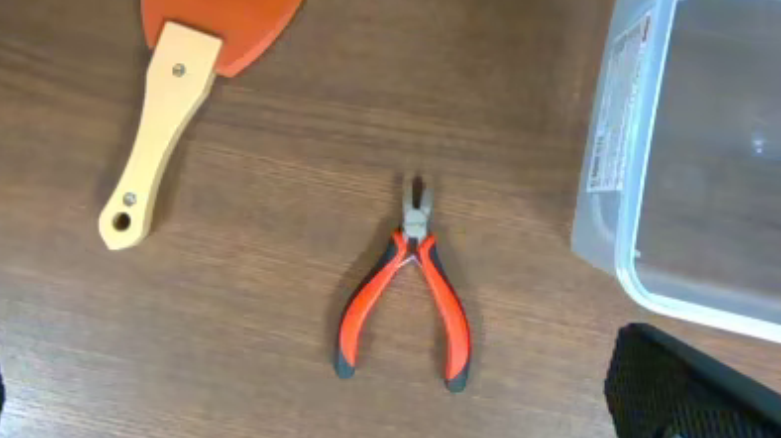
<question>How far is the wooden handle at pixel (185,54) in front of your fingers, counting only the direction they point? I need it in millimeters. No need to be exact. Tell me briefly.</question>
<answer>Approximately 270 millimeters.</answer>
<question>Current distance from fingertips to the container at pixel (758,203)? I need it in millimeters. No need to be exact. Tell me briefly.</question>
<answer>343 millimeters.</answer>
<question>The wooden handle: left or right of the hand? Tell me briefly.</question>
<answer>Left.</answer>
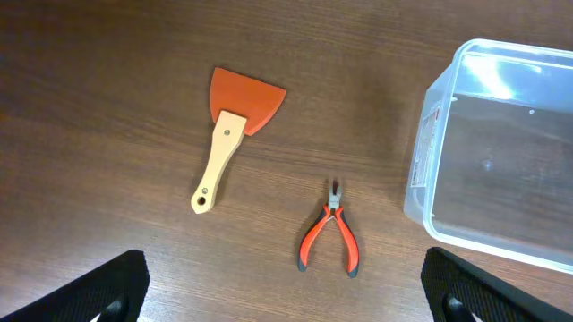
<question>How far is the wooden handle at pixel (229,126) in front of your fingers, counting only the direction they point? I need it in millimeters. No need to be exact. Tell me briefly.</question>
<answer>Approximately 269 millimeters.</answer>
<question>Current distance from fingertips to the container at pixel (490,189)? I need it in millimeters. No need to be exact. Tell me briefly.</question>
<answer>344 millimeters.</answer>
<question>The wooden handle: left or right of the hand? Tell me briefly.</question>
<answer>Left.</answer>
